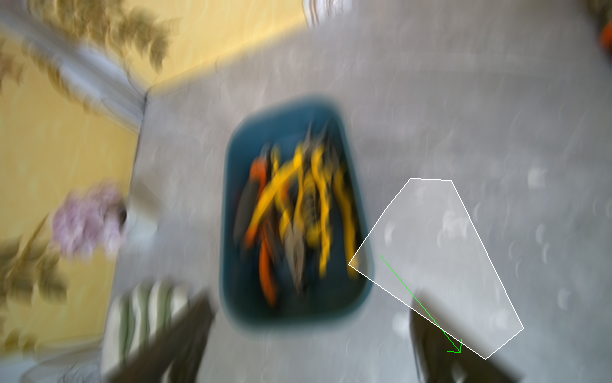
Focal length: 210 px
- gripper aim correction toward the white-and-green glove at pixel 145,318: 23 centimeters left; 21 centimeters down
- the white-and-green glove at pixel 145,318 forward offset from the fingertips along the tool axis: 13 centimeters
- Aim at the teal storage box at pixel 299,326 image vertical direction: down
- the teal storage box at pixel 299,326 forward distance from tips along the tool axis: 6 centimeters
